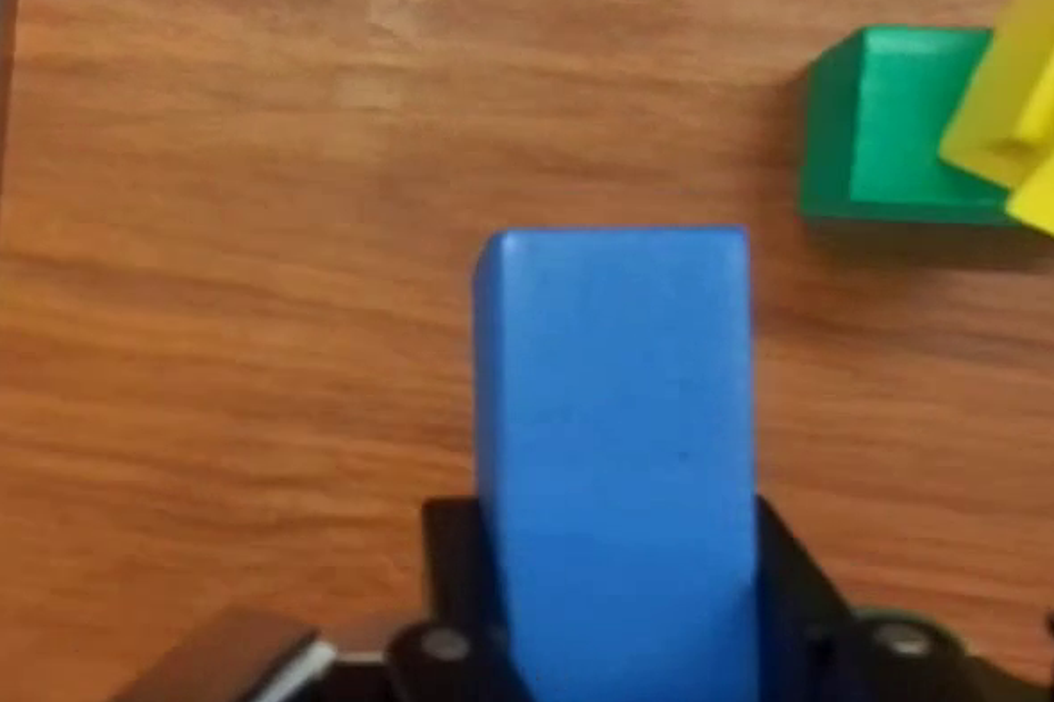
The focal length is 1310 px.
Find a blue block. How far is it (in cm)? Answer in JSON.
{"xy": [622, 492], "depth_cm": 15.4}
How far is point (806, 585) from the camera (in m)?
0.146
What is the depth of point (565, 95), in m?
0.252
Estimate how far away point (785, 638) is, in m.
0.143
